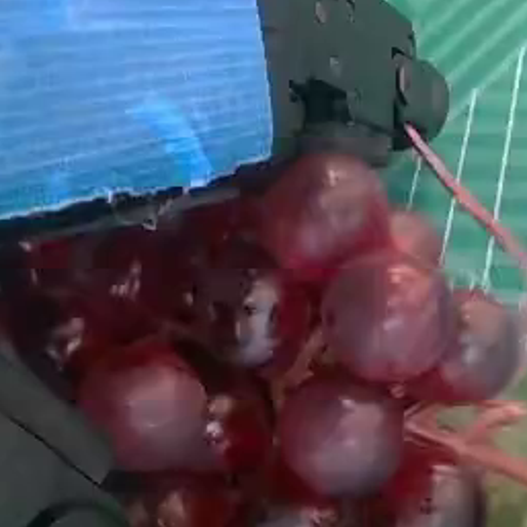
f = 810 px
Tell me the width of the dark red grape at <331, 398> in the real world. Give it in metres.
0.016 m.

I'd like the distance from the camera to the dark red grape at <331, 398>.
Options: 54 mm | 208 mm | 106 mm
106 mm

